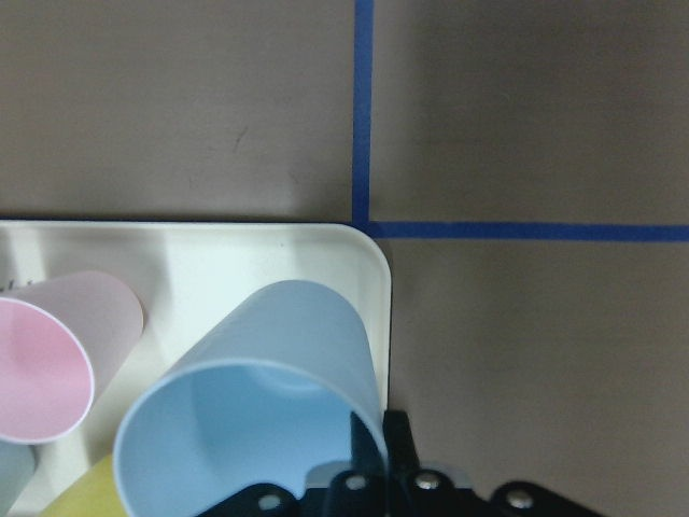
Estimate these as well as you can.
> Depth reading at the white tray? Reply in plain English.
The distance from the camera to the white tray comes out to 30.5 cm.
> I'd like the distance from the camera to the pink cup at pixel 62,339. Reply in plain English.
The z-distance from the camera to the pink cup at pixel 62,339 is 30.2 cm.
